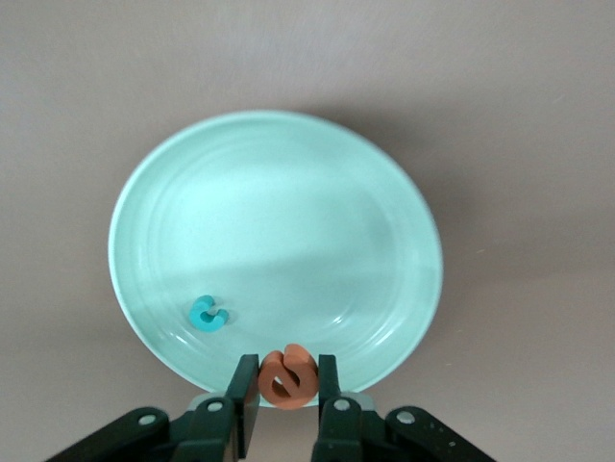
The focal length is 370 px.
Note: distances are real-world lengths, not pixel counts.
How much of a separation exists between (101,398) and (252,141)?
0.245 metres

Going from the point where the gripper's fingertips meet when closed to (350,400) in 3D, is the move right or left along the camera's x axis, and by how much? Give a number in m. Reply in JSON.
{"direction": "right", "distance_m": 0.023}

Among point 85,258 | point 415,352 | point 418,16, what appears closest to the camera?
point 418,16

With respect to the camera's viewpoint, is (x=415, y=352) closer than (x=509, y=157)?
No

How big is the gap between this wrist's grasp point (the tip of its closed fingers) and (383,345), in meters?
0.102

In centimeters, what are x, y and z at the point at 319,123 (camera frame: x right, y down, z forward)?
(0.5, -5.6, 18.6)

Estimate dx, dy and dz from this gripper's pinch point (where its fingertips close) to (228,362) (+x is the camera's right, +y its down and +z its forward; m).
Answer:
(-0.048, 0.027, 0.097)

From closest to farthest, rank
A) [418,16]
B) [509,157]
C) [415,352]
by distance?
[418,16] < [509,157] < [415,352]

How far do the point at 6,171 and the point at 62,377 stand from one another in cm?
16.3

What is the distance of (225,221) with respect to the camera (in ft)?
0.755

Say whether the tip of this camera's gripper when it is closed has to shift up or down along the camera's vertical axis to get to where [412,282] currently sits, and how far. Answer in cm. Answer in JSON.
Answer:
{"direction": "up", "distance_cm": 3.3}

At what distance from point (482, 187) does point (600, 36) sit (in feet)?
0.302

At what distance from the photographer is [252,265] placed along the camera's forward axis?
24.1 centimetres

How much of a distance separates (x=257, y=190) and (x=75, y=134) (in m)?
0.112

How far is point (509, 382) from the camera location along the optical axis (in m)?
0.276

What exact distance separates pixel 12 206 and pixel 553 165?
33.5cm

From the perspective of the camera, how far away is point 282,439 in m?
0.306

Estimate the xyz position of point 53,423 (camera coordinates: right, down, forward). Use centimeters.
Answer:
(-21.4, 15.6, 30.8)

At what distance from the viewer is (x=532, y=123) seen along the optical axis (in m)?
0.207

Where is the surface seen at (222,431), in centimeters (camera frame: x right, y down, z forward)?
(-2.4, 5.4, 10.1)

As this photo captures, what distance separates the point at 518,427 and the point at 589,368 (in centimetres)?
7.2

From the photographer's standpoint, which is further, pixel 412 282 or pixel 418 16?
pixel 412 282

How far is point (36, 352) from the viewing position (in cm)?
28.1

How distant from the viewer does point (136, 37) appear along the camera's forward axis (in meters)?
0.198

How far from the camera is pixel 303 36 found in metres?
0.195

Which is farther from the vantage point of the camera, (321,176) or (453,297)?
(453,297)

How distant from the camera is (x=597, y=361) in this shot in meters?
0.266
